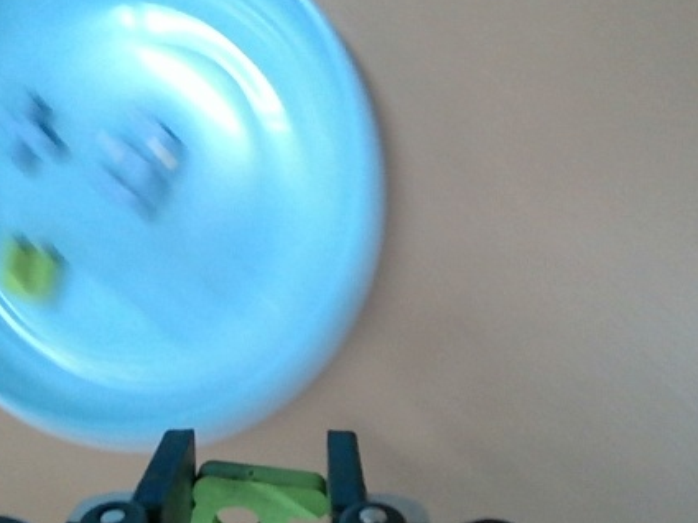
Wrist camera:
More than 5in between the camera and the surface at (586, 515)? yes
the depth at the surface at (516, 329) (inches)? About 9.8in.
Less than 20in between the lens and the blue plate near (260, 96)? yes
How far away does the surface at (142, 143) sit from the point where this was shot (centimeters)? Around 24.5cm.
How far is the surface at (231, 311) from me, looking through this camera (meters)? 0.249m or so.
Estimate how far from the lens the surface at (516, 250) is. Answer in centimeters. About 24.5cm.
